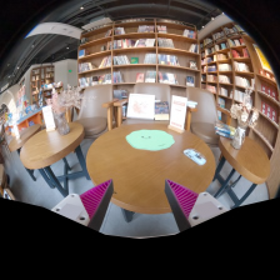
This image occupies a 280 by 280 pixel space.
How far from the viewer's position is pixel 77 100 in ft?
1.78

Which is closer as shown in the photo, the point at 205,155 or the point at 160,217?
the point at 205,155

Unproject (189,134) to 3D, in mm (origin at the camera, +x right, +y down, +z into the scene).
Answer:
(305, -33, 632)

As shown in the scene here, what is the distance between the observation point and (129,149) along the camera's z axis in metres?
0.49

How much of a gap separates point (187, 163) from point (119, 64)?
211.0 centimetres

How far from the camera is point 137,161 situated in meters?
0.41

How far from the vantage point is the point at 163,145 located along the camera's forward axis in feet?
1.69

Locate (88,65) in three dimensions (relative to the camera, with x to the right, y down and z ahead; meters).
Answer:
(-1.127, -1.603, 1.751)

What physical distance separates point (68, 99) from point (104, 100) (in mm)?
790

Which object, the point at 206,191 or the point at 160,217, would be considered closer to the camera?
the point at 160,217

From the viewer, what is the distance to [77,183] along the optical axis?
861mm

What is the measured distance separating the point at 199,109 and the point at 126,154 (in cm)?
111.5

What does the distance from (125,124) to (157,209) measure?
87.0 cm

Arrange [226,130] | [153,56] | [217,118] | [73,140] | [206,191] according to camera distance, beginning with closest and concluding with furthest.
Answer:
[73,140] < [226,130] < [206,191] < [217,118] < [153,56]

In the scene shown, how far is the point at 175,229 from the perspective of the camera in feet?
1.75

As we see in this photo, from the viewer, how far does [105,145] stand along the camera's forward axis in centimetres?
50.8

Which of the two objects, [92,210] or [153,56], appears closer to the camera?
[92,210]

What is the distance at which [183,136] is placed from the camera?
601 mm

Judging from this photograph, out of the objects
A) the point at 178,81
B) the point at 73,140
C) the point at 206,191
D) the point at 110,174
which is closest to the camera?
the point at 110,174

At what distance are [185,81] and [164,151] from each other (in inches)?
86.19

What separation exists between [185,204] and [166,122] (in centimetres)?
105.0

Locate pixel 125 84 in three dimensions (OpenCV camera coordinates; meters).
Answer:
(-0.318, -1.210, 2.171)

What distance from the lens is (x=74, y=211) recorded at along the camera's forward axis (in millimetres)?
64
